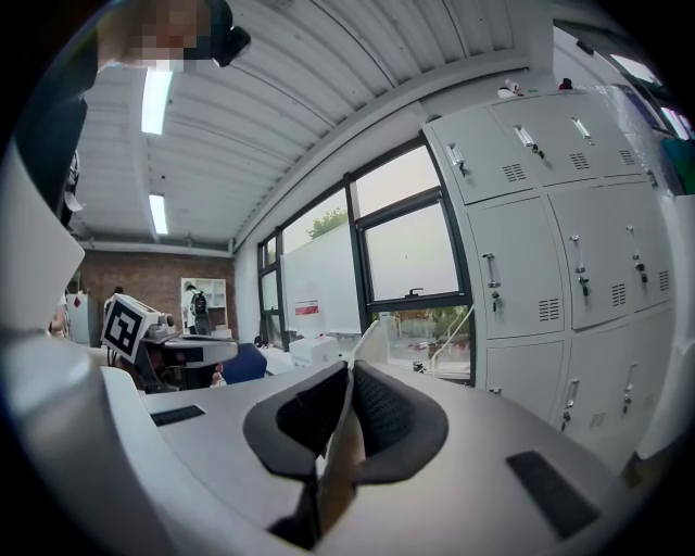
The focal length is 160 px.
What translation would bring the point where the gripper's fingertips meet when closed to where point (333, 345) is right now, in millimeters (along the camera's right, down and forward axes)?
(-131, 510, 1198)

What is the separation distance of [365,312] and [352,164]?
1.686m

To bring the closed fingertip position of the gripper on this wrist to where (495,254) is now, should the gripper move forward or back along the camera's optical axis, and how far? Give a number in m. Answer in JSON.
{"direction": "forward", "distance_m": 0.324}

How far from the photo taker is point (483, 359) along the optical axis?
43.4 cm

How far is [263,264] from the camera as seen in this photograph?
10.964 ft

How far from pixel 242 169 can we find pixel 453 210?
255.3 centimetres

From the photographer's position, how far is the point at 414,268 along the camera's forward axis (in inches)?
53.78

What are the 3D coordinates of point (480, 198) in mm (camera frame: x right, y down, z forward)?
(456, -282, 453)

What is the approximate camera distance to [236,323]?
11.357 feet

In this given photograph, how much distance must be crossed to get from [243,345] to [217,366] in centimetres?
159.0

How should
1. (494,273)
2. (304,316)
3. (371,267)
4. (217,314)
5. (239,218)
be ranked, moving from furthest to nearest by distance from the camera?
(217,314)
(239,218)
(371,267)
(304,316)
(494,273)

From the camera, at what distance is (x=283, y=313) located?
8.601 ft

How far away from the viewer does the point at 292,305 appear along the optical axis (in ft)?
8.283

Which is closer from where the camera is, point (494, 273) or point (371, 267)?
point (494, 273)

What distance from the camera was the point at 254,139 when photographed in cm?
137.9

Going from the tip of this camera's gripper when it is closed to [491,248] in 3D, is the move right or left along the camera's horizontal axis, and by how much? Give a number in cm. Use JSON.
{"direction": "right", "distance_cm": 47.1}

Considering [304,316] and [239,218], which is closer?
[304,316]

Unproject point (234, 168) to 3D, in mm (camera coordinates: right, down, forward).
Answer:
(-1565, -1474, 1689)

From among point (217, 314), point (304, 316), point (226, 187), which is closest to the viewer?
point (304, 316)

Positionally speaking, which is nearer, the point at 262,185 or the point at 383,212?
the point at 383,212

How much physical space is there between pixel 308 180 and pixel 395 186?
3.612ft

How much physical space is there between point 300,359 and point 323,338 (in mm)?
256

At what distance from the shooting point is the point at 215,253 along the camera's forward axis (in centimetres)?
341.4

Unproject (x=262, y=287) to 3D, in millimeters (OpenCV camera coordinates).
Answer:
(-1882, 190, 3252)

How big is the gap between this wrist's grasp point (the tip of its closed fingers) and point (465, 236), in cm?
59.6

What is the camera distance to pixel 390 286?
151.0cm

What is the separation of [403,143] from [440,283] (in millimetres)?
1514
